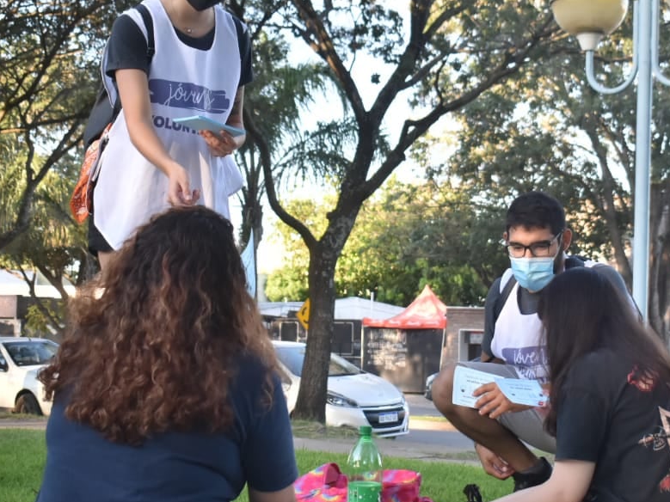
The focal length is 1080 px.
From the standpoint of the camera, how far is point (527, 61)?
1805 cm

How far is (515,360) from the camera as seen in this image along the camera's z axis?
546cm

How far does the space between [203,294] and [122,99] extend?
1.27 metres

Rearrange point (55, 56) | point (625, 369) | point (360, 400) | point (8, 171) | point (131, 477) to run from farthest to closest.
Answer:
point (8, 171), point (55, 56), point (360, 400), point (625, 369), point (131, 477)

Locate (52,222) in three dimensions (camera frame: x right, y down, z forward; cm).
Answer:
(-903, -92, 3505)

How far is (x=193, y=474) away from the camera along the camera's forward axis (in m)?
2.93

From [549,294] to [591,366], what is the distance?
357mm

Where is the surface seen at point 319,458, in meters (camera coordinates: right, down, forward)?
(-0.13, 1.71, 8.86)

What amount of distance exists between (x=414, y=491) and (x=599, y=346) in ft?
5.22

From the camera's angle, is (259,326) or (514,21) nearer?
(259,326)

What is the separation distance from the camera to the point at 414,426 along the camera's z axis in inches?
926

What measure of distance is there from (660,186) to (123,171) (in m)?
24.2

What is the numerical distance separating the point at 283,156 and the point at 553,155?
10.4 metres

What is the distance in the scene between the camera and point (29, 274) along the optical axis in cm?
5207

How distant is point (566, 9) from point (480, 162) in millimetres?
19334

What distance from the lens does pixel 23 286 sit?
42804 millimetres

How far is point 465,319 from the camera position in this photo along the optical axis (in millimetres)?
38228

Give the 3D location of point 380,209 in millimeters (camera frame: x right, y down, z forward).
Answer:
(1943, -1770, 45939)

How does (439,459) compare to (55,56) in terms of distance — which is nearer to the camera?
(439,459)

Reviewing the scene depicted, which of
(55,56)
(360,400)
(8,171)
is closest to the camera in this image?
(360,400)

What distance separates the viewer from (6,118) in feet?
71.3

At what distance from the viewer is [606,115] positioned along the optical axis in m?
25.7

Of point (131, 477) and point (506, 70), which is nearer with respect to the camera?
point (131, 477)
